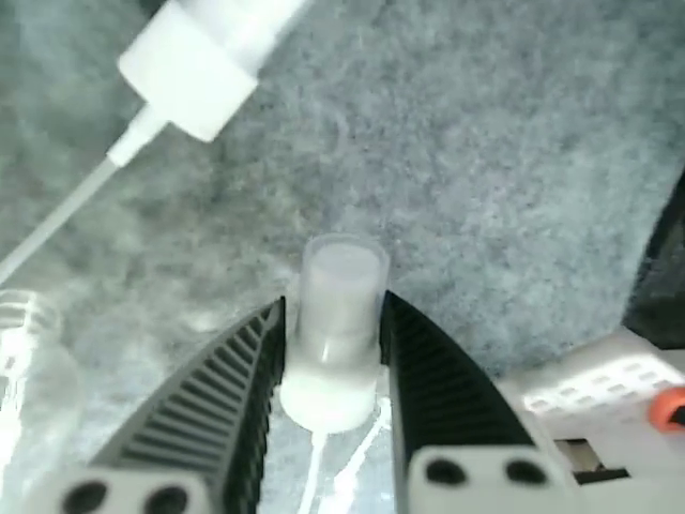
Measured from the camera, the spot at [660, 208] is 0.14 m away.
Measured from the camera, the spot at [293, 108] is 0.12 m away.
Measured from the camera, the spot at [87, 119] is 0.11 m away.
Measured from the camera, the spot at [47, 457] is 0.18 m away.
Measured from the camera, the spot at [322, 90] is 0.11 m away.
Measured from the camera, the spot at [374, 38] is 0.11 m away.
